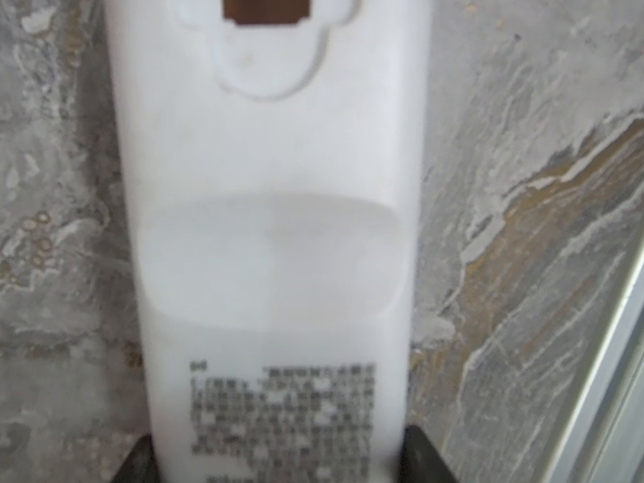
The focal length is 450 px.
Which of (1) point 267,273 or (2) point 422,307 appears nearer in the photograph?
(1) point 267,273

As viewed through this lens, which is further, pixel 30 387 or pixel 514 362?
pixel 514 362

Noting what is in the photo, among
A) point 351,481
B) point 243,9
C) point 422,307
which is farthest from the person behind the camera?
point 422,307

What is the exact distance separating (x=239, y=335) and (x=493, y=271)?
7.9 centimetres

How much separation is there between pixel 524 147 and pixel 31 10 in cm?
11.2

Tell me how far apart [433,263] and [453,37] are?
51mm

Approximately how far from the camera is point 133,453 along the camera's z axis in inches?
3.35

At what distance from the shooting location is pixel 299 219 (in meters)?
0.07

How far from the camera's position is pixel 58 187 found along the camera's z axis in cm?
8.2

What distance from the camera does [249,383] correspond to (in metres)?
0.07

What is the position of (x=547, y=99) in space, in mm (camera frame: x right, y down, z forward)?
(55, -33, 114)

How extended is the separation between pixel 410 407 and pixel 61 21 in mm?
120

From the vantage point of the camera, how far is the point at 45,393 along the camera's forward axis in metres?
0.09

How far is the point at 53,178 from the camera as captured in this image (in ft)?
0.27

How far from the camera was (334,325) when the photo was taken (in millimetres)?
74

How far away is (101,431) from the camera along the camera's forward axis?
101 mm

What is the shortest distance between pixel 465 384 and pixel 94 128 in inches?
4.50

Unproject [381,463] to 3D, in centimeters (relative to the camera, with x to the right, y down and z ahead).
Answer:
(1.0, 3.7, 8.5)

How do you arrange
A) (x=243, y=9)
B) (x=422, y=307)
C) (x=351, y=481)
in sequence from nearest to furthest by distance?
1. (x=243, y=9)
2. (x=351, y=481)
3. (x=422, y=307)

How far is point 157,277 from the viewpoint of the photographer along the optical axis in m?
0.07

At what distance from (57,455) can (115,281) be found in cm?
4.1

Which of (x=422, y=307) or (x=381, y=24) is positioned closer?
(x=381, y=24)

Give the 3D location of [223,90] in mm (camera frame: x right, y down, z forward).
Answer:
(-14, -21, 62)
